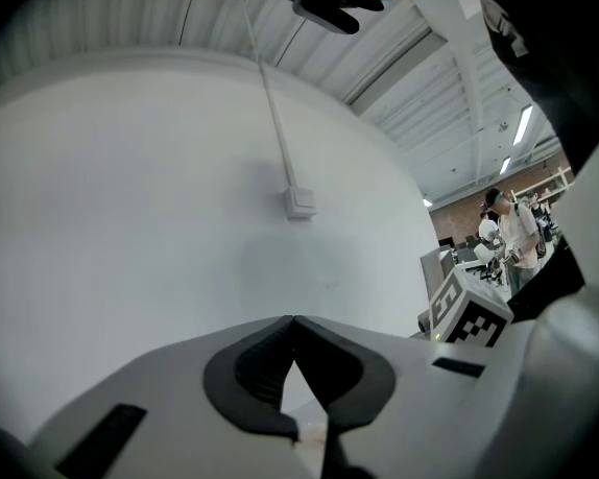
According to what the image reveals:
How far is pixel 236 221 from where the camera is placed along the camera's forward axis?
0.352 metres

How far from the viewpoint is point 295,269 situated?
40.1 centimetres

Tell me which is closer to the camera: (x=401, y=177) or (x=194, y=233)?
(x=194, y=233)

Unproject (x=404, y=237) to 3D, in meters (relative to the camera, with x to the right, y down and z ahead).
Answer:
(0.655, -0.013, 0.886)

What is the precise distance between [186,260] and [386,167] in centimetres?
144.2

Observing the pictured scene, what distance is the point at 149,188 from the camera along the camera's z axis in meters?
0.256

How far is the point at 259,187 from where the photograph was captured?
1.366 ft

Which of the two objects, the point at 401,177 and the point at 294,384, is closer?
the point at 294,384

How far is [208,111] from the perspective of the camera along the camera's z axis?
394 mm

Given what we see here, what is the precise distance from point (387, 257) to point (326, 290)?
42.8cm

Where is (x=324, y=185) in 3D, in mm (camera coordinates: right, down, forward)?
(94, -206, 578)

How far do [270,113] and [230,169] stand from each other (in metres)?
0.399

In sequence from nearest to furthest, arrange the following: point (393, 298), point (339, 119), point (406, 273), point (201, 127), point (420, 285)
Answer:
point (201, 127), point (393, 298), point (406, 273), point (420, 285), point (339, 119)

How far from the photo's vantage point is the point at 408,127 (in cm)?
155.0

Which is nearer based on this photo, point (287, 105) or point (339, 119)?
point (287, 105)

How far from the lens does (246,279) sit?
1.070 feet

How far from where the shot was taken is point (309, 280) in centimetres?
41.4

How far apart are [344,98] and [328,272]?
1631 millimetres

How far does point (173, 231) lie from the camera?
0.269 m

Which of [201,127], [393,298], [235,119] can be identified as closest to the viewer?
[201,127]

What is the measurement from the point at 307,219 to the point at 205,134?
404 mm

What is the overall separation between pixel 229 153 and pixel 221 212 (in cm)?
19.2

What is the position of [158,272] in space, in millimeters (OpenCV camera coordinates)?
(-265, 63, 231)
